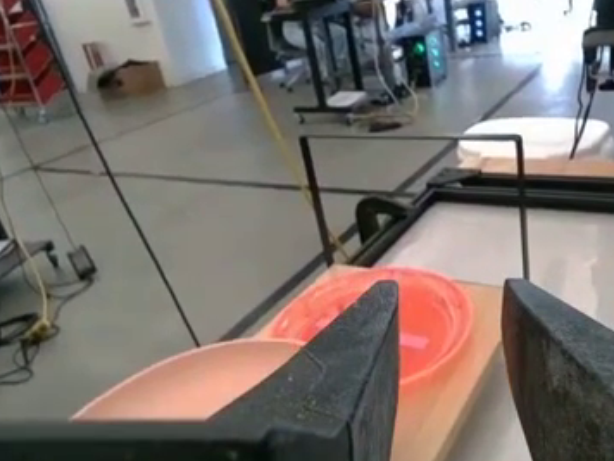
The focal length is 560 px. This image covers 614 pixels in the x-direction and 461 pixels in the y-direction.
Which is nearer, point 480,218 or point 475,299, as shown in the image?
point 475,299

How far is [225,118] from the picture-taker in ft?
17.148

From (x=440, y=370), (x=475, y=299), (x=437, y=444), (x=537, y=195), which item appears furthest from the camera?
(x=537, y=195)

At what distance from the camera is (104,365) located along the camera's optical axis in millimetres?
2157

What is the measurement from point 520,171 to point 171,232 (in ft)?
8.840

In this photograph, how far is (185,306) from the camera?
7.854 ft

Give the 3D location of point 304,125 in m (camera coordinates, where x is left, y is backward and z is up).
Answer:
(0.007, -4.374, 0.815)

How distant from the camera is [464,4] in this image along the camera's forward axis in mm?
4647

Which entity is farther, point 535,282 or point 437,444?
point 535,282

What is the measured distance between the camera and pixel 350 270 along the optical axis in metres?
0.549

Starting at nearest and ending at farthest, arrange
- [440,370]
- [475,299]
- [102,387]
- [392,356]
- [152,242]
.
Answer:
[392,356]
[440,370]
[475,299]
[102,387]
[152,242]

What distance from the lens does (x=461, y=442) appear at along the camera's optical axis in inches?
15.09

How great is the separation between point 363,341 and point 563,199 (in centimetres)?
64.8

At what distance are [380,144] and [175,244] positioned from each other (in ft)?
4.942

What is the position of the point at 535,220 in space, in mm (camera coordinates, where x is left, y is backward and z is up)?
(-277, -644, 12)

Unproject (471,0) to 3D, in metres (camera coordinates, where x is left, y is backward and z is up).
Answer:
(-1.412, -4.596, 1.981)

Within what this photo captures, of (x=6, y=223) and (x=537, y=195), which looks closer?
(x=537, y=195)

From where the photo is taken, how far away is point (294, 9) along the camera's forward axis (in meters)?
4.153

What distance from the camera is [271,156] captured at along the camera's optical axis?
3.966 metres

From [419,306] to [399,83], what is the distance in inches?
171.25

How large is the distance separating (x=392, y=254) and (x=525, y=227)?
0.156 meters

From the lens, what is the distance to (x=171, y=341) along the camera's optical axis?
2191mm

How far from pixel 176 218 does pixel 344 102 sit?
5.817ft
